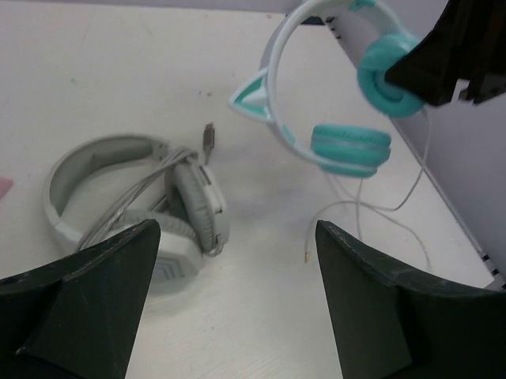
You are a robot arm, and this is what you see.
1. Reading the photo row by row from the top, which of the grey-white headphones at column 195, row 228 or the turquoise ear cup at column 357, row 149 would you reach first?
The turquoise ear cup.
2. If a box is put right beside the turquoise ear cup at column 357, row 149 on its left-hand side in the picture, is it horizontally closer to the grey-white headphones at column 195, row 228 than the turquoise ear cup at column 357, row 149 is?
Yes.
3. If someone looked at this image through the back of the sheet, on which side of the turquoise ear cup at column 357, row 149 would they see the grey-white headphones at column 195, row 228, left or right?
Right.
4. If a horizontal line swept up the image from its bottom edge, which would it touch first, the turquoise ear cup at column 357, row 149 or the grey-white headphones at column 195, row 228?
The grey-white headphones.
